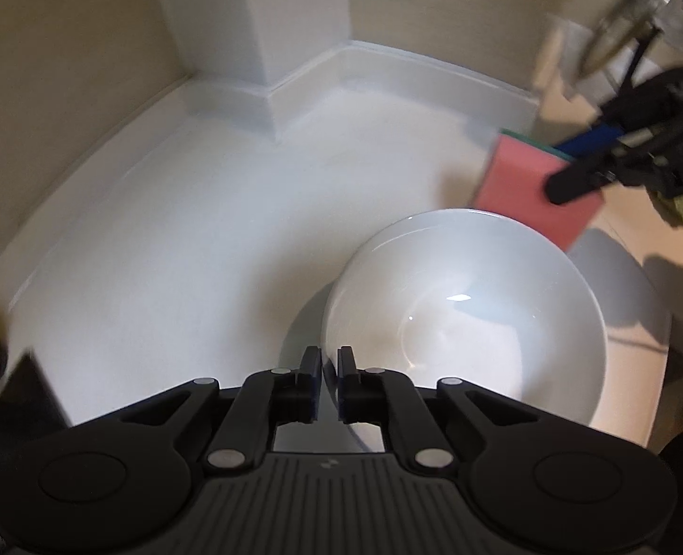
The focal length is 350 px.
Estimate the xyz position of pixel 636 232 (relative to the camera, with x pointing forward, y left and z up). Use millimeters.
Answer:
(272, -311, 46)

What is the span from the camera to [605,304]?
241mm

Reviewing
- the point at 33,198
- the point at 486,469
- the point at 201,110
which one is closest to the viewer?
the point at 486,469

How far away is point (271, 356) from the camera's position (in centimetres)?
24.7

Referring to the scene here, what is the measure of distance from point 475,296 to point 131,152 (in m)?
0.413

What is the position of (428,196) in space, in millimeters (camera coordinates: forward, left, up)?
(311, -80, 74)

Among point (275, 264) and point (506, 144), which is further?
point (275, 264)

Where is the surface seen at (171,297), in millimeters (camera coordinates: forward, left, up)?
(278, 144, -18)

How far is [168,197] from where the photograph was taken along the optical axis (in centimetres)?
34.0

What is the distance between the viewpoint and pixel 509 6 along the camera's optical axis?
23.4 centimetres

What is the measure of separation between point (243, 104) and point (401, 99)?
7.51 inches

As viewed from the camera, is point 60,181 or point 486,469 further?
point 60,181

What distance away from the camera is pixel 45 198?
29.2cm

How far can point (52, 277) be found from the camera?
302 millimetres

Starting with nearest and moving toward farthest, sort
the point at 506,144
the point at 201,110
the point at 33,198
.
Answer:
the point at 506,144 → the point at 33,198 → the point at 201,110

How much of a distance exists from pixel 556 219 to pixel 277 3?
1.052ft

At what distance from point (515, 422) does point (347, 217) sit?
0.251m

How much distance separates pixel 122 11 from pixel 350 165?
324mm

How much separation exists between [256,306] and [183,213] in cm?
13.9

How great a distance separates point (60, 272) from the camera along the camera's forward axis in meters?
0.304

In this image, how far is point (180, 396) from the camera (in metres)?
0.081

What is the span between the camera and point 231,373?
0.242m

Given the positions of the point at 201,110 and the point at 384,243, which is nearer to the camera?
the point at 384,243
